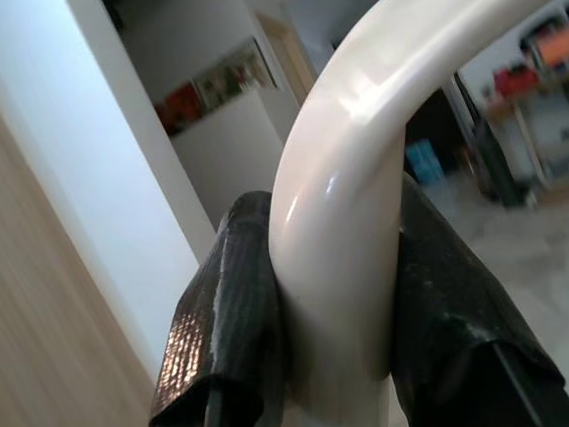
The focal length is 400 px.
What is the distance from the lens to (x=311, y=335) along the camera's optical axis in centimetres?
6.4

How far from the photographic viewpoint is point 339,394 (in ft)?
0.228

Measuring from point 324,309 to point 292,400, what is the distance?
23 mm

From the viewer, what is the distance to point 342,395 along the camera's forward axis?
70mm

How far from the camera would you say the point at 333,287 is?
2.35 inches

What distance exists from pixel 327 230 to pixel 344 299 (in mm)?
12

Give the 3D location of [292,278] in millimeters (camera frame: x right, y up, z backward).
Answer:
(1, -10, -61)

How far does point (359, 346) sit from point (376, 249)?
0.017m

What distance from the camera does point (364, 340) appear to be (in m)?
0.064

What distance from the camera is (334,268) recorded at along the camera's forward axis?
0.193 ft

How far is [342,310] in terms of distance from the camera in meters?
0.061

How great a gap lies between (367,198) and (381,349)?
0.028 meters

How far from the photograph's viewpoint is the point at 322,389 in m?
0.069

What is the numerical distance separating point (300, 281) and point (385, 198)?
0.69 inches

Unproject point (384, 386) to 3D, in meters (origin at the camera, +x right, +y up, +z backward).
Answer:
(0.018, -0.032, -0.073)

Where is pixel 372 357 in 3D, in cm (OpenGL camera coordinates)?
(1.5, -2.4, -6.6)

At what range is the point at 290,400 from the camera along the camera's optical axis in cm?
7.3
